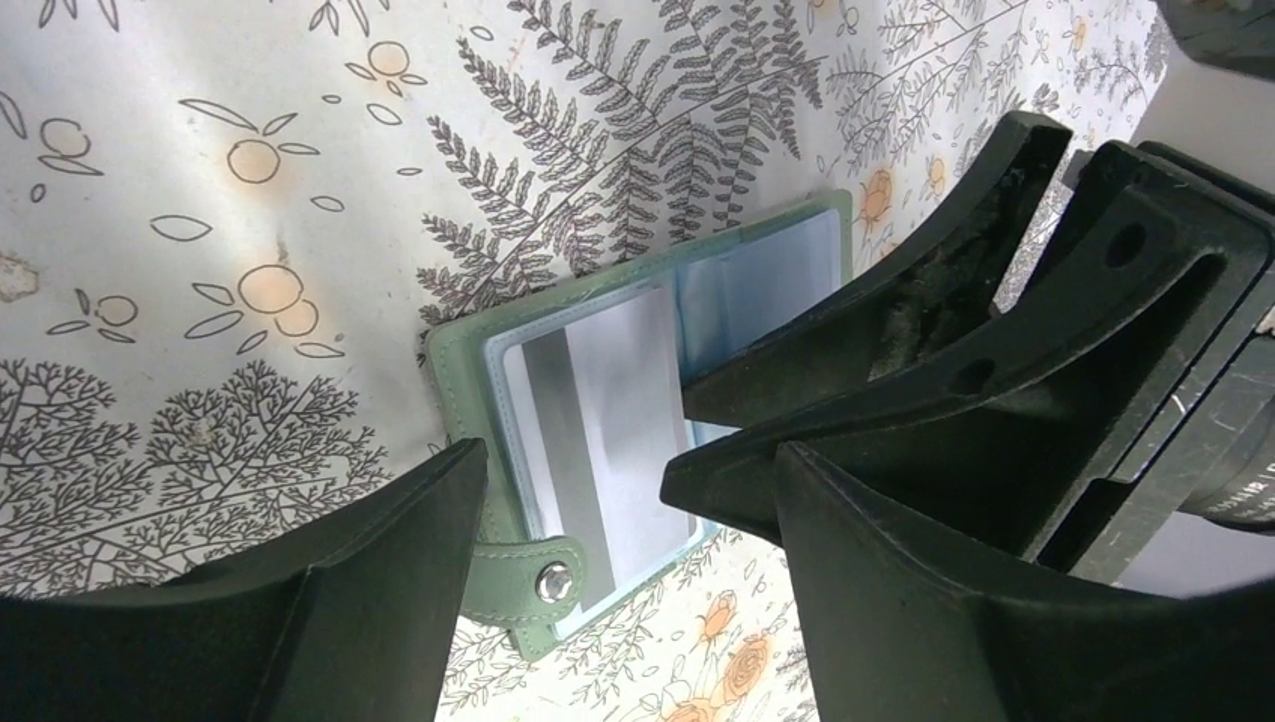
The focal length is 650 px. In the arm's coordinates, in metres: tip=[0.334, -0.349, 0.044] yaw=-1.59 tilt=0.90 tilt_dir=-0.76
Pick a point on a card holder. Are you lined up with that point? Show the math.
Card holder: pixel (560, 367)
Going straight down, the gripper lands at: (568, 420)
Error right in the picture ~ -0.002 m
Error up in the picture ~ 0.015 m
Picture right, in the arm's axes = (cos(yaw), sin(yaw)) = (cos(-1.59), sin(-1.59)) = (-0.019, -1.000)
Picture up, in the arm's axes = (-sin(yaw), cos(yaw)) = (1.000, -0.019)
Move = error right * picture right + error up * picture up = -0.002 * (-0.019, -1.000) + 0.015 * (1.000, -0.019) = (0.015, 0.002) m
New position = tip + move = (0.334, -0.349) + (0.015, 0.002) = (0.349, -0.347) m
Length of the move = sqrt(0.015**2 + 0.002**2) = 0.015 m
Lined up (within 0.02 m)? 0.015 < 0.02, so yes
